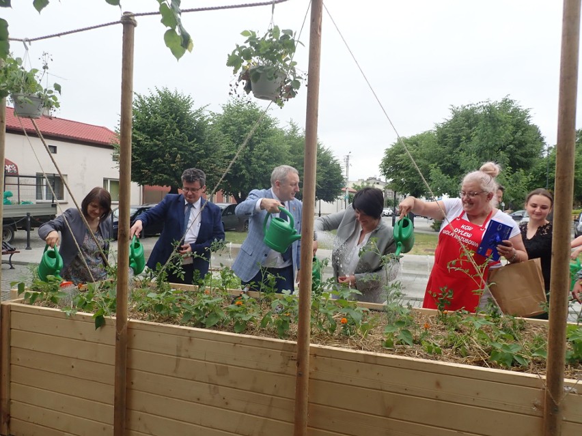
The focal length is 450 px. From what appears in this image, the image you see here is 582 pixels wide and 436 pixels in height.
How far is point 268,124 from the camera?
525 inches

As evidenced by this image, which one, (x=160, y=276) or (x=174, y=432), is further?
(x=160, y=276)

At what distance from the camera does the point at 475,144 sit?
46.0 feet

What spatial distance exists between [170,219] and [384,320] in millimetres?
1778

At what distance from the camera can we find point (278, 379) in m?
1.56

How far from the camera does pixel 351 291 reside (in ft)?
5.79

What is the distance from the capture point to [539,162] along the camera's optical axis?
69.3ft

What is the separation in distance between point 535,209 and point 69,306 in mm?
2635

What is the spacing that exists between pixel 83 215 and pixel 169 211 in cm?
61

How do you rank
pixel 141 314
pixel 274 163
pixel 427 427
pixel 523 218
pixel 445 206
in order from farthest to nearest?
pixel 523 218, pixel 274 163, pixel 445 206, pixel 141 314, pixel 427 427

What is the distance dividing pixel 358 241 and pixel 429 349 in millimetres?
1142

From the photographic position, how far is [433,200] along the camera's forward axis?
2.25m

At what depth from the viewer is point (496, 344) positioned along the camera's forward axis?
55.1 inches

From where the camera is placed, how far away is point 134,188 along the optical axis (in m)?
20.4

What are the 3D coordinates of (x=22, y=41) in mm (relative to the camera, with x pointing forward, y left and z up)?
(2557, 1513, 999)

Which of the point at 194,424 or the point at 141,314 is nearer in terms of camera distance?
the point at 194,424

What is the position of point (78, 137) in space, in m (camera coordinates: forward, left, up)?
(18.92, 8.86, 3.37)

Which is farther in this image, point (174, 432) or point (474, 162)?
point (474, 162)

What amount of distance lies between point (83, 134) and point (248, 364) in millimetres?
20924

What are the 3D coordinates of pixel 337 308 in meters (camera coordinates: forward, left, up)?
(1.69, -0.17, -0.34)

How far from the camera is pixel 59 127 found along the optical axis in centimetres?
1942

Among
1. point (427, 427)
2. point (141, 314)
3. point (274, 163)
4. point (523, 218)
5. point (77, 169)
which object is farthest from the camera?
point (77, 169)

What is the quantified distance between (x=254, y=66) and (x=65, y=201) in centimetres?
1627
